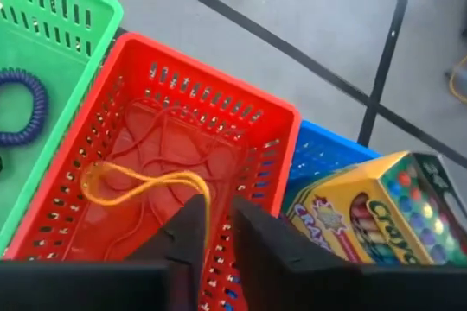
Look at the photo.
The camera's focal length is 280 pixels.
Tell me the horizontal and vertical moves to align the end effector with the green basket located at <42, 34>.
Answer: Translate 11 centimetres to the left and 7 centimetres up.
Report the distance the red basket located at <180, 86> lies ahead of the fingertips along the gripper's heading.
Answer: 8 centimetres or so.
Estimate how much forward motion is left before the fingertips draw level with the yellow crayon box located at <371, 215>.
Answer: Around 2 centimetres forward.
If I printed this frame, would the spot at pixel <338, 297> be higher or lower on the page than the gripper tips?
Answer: In the frame, the spot at pixel <338, 297> appears lower than the gripper tips.
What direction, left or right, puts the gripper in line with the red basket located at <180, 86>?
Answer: Left, that's it.
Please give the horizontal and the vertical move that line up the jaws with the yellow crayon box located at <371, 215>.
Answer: I'd say 8 centimetres to the right and 2 centimetres down.
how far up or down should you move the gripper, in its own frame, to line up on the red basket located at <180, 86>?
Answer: It's 4 centimetres up.
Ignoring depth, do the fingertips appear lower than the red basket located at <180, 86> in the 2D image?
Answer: Yes.
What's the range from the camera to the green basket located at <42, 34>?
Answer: Its depth is about 18 centimetres.
